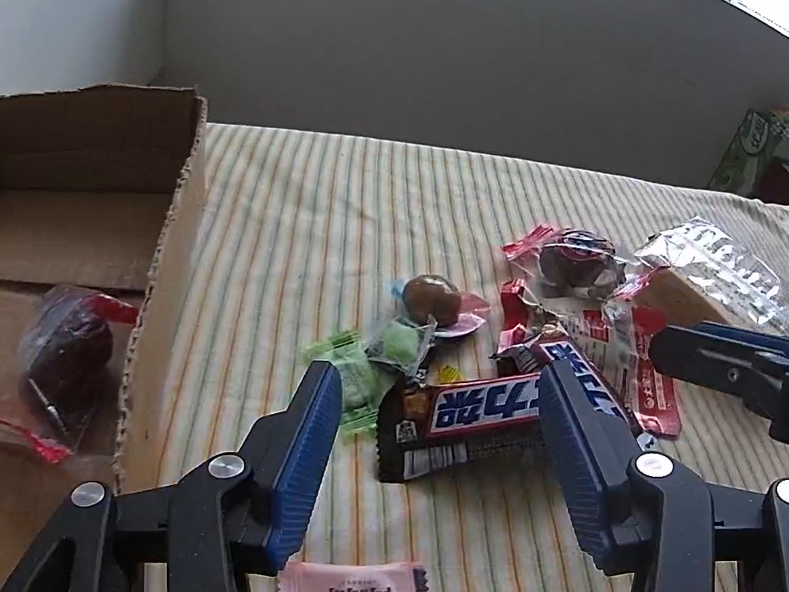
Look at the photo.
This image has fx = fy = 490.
<question>The brown egg-shaped sweet seen at 432,299 is the goal; which way does the green box seen at 760,140 move relative to the camera: farther or closer?
Options: farther | closer</question>
<answer>closer</answer>
<question>Pick the green box seen at 760,140 as your reference: is the cardboard box seen at 156,275 to the left or to the right in the frame?
Options: right | left</question>
<answer>left</answer>
<question>If the robot picked up the brown egg-shaped sweet seen at 432,299, would it need to carry it left or right to reach the green box seen at 760,140?
Options: left | right</question>
<answer>right</answer>
<question>If the dark wrapped pastry seen at 65,354 marks the destination, how far should the cardboard box seen at 156,275 travel left/right, up/down and forward/back as the camera sees it?
Options: 4.0 centimeters to the left; 2.8 centimeters up; 0.5 centimeters back | 4.0 centimeters to the right; 2.8 centimeters up; 0.5 centimeters back | 4.0 centimeters to the right; 2.8 centimeters down; 0.5 centimeters back | 4.0 centimeters to the left; 2.8 centimeters down; 0.5 centimeters back</question>
<answer>4.0 centimeters to the left; 2.8 centimeters down; 0.5 centimeters back</answer>
<question>Starting from the green box seen at 760,140, which way in the image do you go to reach the cardboard box seen at 156,275: up or down?
Options: up | down</question>
<answer>down</answer>
